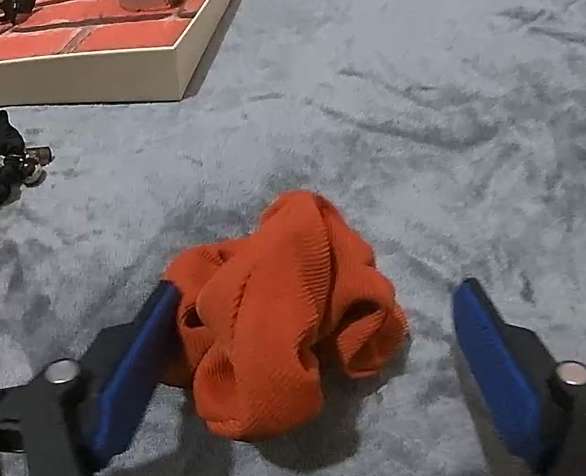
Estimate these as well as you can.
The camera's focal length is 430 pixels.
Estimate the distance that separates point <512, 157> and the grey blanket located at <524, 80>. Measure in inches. 2.7 in
